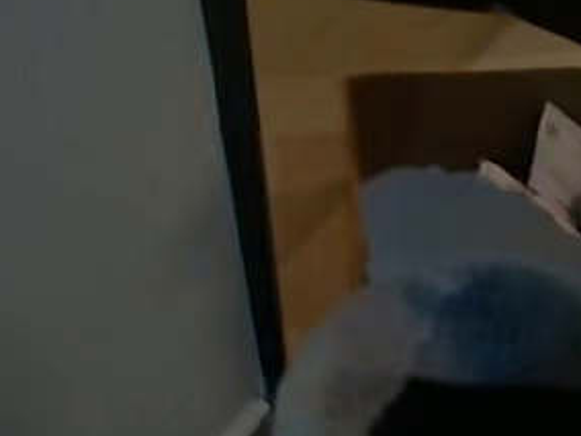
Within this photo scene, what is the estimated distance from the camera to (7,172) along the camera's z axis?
0.41 m

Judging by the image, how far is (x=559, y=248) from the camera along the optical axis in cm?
18.4

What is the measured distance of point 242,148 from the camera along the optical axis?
49.7cm

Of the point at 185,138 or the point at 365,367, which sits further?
the point at 185,138

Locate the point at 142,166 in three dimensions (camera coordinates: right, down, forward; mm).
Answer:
(-82, -29, 487)

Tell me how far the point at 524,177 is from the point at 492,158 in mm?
45

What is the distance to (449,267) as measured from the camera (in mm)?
115

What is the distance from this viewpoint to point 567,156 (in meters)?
0.88

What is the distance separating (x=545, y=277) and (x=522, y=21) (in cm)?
114.5

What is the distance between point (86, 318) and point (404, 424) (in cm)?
41.2

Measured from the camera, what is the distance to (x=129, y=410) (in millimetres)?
577

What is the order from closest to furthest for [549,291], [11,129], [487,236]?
[549,291] → [487,236] → [11,129]

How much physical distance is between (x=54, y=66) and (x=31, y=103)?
20 mm

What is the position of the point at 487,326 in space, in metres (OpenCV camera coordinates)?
(0.026, 0.014, 0.109)

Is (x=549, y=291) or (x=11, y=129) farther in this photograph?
(x=11, y=129)

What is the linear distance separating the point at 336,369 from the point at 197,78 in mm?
392

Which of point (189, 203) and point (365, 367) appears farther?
point (189, 203)

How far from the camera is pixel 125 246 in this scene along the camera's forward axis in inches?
19.86

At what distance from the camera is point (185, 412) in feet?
2.11

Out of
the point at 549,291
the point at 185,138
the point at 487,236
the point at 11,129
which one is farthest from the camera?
the point at 185,138

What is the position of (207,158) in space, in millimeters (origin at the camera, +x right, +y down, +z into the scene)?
(-50, -37, 529)

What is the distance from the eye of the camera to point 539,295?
10.9 cm
